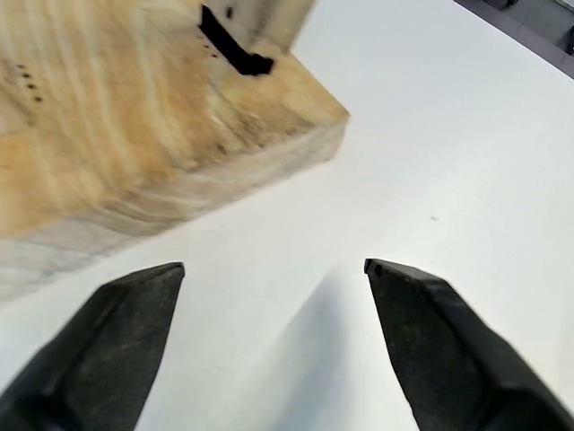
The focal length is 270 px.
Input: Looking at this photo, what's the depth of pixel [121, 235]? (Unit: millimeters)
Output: Roughly 106 mm from the viewpoint.
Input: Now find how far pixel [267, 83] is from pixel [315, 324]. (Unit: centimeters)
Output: The distance is about 11.3 cm.
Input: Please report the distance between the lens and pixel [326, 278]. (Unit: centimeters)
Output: 12.1 cm or so.
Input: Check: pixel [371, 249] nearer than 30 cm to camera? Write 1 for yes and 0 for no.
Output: 1
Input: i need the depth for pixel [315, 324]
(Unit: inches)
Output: About 4.4 in.
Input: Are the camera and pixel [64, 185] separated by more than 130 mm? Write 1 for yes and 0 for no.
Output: 0
